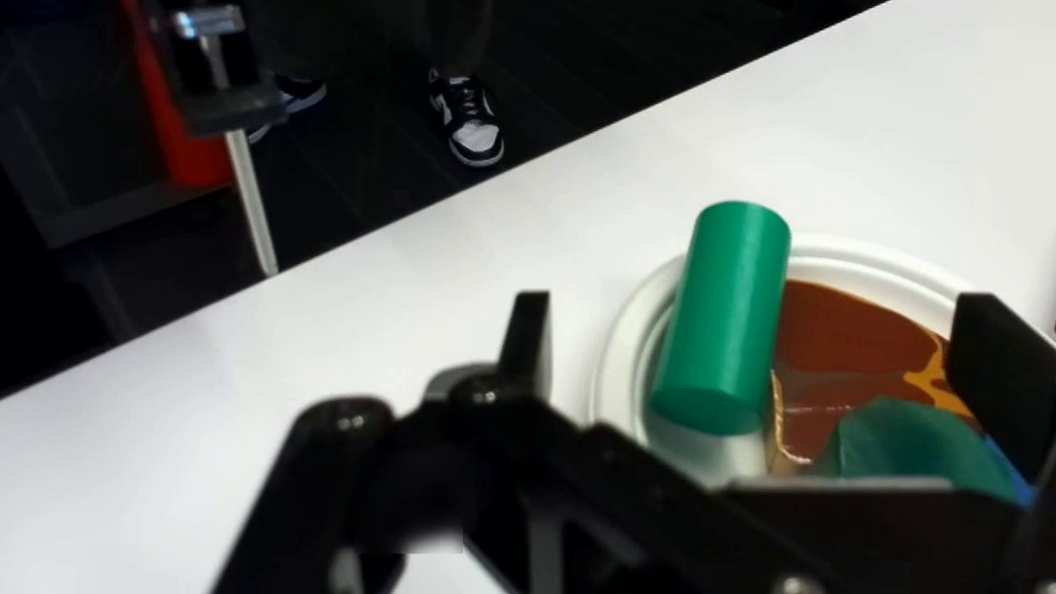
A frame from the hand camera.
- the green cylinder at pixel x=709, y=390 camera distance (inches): 7.3
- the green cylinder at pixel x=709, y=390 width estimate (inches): 1.1
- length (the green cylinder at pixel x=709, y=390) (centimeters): 6.6
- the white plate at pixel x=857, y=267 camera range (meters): 0.249
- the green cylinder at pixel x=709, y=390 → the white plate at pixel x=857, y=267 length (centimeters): 9.1
